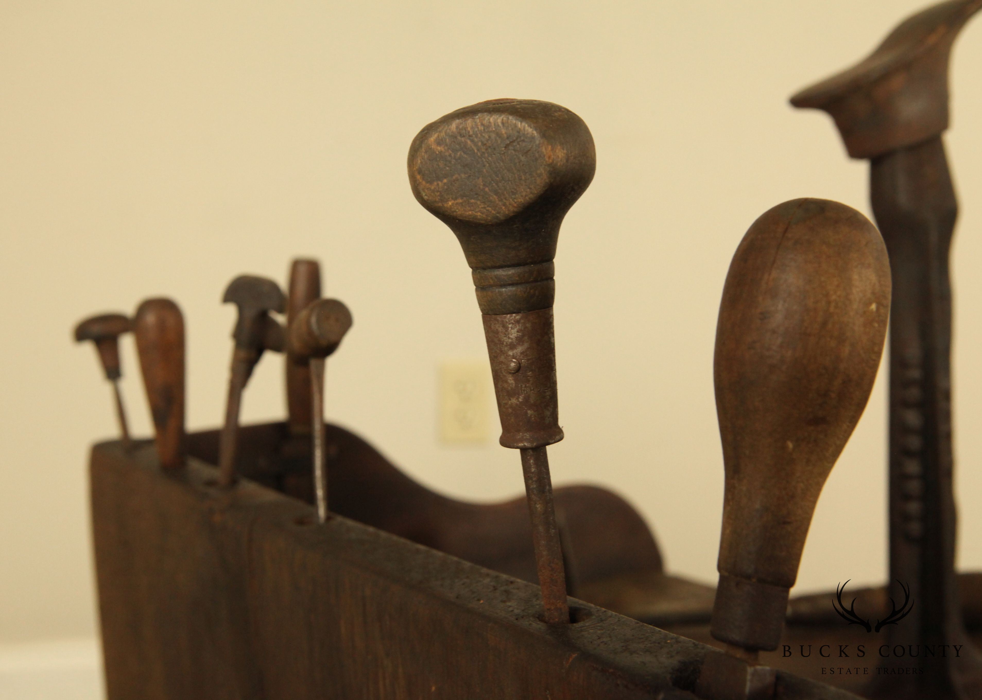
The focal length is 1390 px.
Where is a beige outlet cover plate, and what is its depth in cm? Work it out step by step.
Location: (464, 402)
Endpoints: (463, 444), (464, 360)
Size in the image = √((464 - 463)² + (444 - 360)²) = 84 px
Real size ≈ 11.4 cm
Distance = focal length × real size / size in the image = 1390 × 11.4 / 84 = 188.6 cm
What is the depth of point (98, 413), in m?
1.860
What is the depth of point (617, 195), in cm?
178.9
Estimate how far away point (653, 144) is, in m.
1.708
